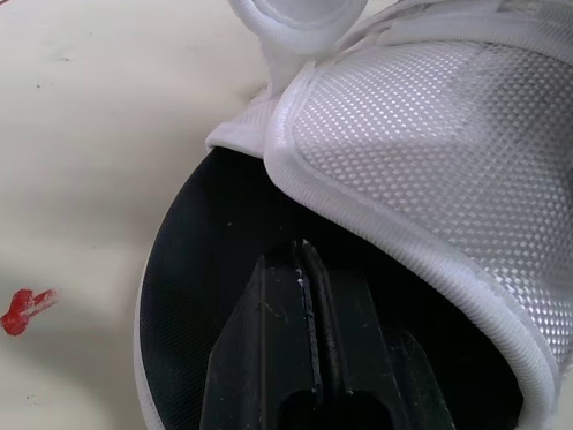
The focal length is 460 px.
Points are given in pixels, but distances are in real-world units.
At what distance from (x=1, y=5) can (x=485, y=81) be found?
0.213 metres

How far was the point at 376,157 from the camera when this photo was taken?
0.259ft

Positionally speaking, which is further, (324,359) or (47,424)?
(47,424)

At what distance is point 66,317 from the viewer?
4.13 inches

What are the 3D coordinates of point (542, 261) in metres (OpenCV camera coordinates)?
(0.042, 0.008, 0.077)

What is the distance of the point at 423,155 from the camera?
0.255 ft

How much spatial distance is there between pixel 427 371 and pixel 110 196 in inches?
3.84

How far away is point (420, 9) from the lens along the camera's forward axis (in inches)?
4.27

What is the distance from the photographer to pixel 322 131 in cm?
8.7

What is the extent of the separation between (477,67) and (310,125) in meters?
0.034

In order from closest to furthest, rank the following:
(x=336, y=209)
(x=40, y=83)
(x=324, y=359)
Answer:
1. (x=324, y=359)
2. (x=336, y=209)
3. (x=40, y=83)

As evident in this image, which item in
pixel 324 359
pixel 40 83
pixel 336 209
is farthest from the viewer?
pixel 40 83

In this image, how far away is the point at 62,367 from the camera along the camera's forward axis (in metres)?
0.099

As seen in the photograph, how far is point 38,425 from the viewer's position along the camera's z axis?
0.299ft

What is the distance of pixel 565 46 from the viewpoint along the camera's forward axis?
91mm

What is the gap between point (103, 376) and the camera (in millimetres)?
97

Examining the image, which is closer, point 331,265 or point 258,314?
point 258,314

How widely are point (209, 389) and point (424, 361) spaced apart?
3.1cm

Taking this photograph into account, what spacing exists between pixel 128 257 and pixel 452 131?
0.264ft

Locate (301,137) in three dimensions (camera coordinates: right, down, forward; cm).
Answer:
(0.3, -1.5, 8.8)

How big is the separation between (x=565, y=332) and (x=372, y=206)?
0.127 ft

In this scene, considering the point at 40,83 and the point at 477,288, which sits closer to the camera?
the point at 477,288

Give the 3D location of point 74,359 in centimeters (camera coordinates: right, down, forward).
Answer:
(-4.8, 3.2, 9.9)
